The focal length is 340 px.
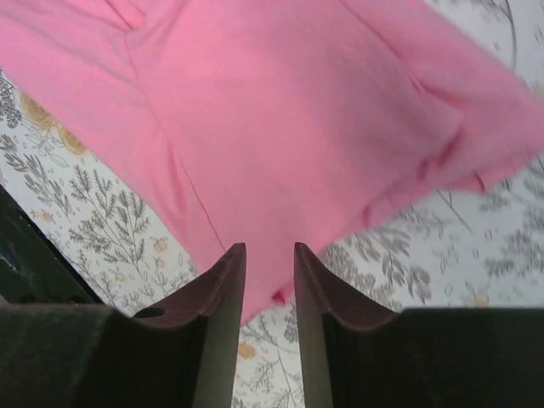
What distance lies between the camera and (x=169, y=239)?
30.0 cm

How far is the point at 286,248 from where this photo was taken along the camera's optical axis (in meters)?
0.230

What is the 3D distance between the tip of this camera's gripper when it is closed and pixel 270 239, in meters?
0.086

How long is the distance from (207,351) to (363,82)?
196 millimetres

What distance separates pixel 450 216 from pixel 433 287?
5.7cm

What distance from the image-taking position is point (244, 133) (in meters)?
0.244

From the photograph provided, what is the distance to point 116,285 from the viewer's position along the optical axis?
1.114 ft

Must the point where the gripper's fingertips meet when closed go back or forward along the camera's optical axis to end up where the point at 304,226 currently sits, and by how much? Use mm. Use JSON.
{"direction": "forward", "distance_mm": 78}

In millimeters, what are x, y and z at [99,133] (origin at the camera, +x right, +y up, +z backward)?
(-145, 63, -278)

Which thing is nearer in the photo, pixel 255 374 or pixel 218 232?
pixel 218 232

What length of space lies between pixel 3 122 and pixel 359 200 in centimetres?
32.8

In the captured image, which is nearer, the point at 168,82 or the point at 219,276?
the point at 219,276

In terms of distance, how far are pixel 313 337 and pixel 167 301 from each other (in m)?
0.037

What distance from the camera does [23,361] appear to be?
3.1 cm

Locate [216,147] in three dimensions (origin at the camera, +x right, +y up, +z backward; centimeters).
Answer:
(-4.3, 4.6, -25.4)

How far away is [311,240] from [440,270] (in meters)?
0.099

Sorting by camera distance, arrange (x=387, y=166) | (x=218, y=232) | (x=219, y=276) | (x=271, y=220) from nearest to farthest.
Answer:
(x=219, y=276) < (x=387, y=166) < (x=271, y=220) < (x=218, y=232)

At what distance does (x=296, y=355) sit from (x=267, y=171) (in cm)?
18.0

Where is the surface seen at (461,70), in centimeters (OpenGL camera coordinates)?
(11.1, 8.1, -19.3)

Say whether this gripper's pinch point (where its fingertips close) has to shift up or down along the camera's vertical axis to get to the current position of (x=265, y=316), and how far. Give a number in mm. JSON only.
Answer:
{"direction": "down", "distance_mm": 79}

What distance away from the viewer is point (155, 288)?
1.068ft

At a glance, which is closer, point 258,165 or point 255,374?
point 258,165

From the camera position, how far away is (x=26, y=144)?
0.308 metres

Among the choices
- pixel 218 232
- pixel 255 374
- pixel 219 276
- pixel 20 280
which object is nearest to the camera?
pixel 219 276

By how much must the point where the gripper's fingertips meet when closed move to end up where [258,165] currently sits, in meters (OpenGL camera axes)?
(-0.008, 0.049, -0.087)

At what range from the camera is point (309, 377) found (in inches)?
3.31

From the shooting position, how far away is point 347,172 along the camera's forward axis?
21.8 centimetres
